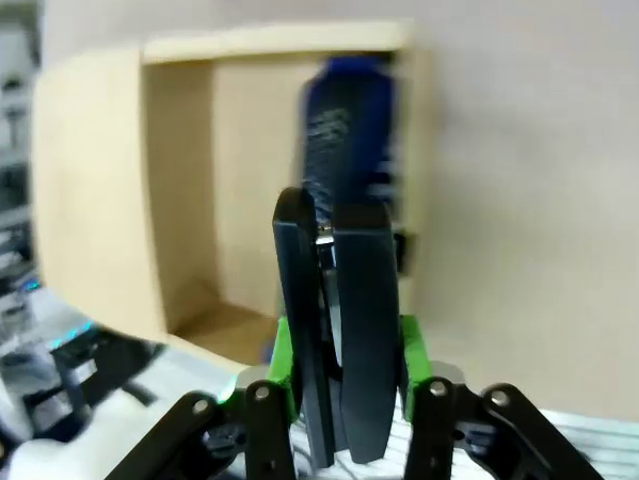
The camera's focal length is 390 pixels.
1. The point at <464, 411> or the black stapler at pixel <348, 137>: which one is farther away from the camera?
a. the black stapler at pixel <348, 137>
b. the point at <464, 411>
a.
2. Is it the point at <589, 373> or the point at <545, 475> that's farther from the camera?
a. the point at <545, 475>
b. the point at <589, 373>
b.
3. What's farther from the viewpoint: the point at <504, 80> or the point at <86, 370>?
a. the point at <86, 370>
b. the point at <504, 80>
a.
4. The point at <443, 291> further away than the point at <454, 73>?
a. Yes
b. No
a.
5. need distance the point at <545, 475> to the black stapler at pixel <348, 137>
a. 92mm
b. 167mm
b.
